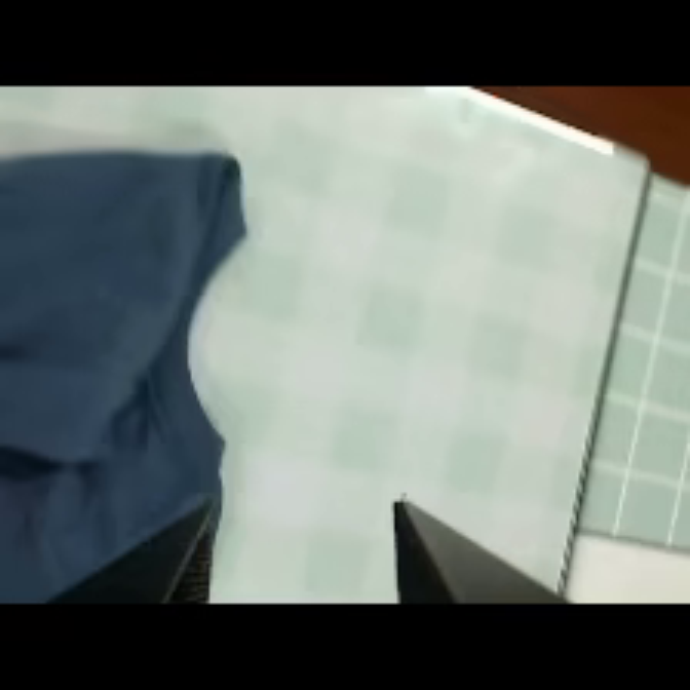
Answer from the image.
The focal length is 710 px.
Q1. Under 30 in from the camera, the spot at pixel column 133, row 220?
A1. Yes

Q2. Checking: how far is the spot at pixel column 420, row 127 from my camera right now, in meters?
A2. Somewhere near 0.447 m.

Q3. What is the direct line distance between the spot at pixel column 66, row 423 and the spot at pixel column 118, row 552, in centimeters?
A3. Close to 7.6 cm.

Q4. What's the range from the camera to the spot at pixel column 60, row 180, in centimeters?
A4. Depth: 37.4 cm.

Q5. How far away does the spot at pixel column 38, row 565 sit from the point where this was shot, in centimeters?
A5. About 37.2 cm.

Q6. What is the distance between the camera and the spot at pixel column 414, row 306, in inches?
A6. Roughly 17.5 in from the viewpoint.

